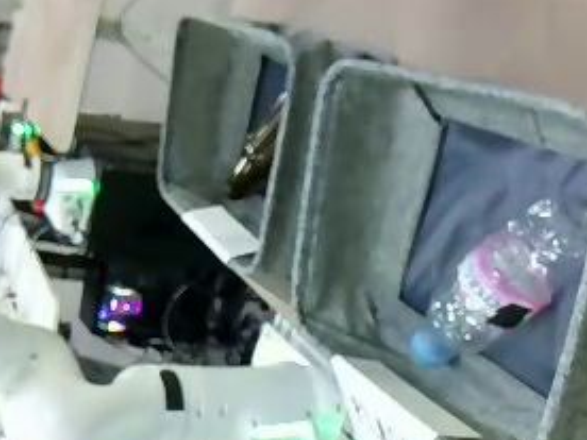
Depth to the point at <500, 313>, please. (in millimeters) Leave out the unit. 502
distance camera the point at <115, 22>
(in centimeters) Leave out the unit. 187.1
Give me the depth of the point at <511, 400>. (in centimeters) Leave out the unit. 51.8
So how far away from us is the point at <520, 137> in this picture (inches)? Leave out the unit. 21.8
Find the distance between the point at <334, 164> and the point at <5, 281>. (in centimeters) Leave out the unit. 193.7
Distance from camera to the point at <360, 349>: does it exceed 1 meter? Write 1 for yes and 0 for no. 0
